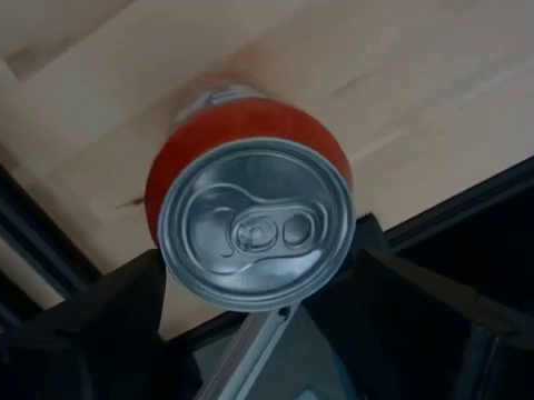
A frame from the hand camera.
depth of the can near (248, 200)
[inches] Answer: Roughly 4 inches
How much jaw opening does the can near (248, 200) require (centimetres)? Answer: Roughly 6 centimetres
